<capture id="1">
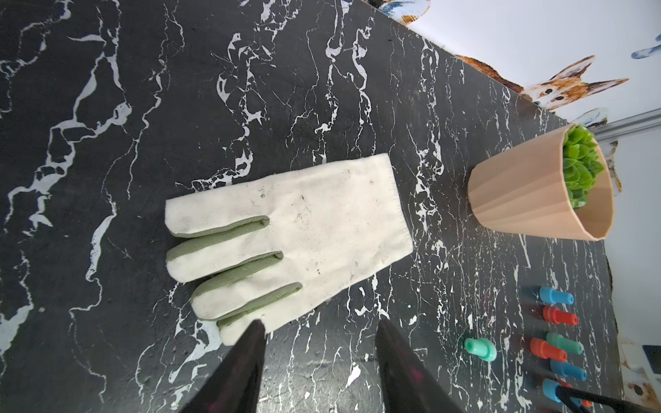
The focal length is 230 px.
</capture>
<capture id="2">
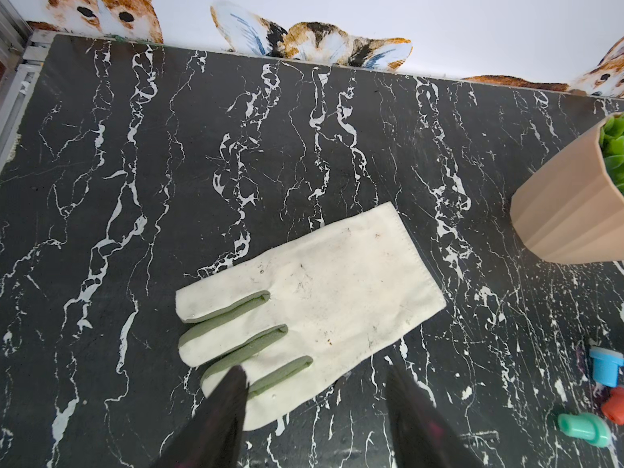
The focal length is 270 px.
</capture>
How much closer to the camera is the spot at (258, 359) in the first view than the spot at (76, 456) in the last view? 5.8in
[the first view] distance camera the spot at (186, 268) 7.6in
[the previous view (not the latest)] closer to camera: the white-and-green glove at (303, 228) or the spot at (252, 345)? the spot at (252, 345)
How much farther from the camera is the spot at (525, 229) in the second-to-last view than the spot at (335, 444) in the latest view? 2.7in
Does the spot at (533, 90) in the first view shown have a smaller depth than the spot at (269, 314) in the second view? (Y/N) N
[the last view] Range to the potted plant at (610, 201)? 9.0in
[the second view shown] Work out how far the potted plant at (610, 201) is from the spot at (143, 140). 18.6in
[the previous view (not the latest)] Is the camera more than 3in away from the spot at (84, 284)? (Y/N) Y
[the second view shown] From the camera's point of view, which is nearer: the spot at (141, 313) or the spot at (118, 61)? the spot at (141, 313)
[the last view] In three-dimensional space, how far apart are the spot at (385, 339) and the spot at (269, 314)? 4.7in
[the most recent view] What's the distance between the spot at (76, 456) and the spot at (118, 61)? 15.5in
